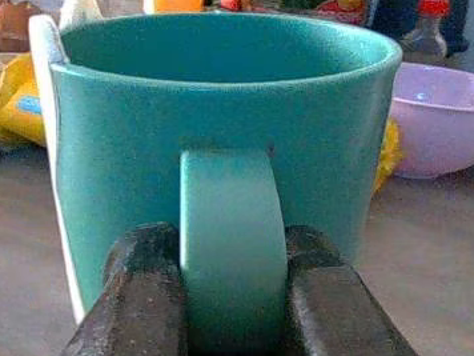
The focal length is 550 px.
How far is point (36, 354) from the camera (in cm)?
19.9
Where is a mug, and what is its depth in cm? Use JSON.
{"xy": [229, 128], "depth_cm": 9.1}
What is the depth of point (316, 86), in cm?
9.2
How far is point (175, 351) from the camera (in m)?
0.062
